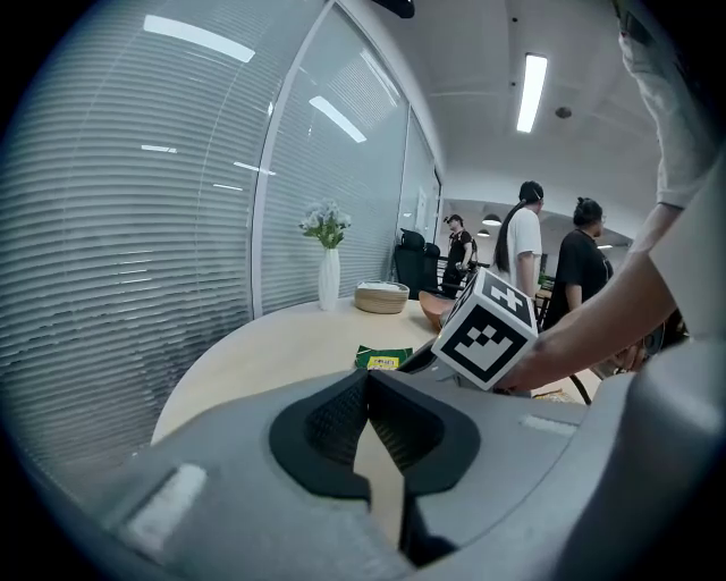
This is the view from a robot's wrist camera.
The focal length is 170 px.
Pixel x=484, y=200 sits 257 cm from the camera.
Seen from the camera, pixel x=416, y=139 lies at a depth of 142 cm.
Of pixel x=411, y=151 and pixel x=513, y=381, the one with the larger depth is pixel x=411, y=151.
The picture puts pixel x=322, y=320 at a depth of 50 cm.
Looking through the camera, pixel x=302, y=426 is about 5 cm away.
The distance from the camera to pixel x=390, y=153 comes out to 104 cm.
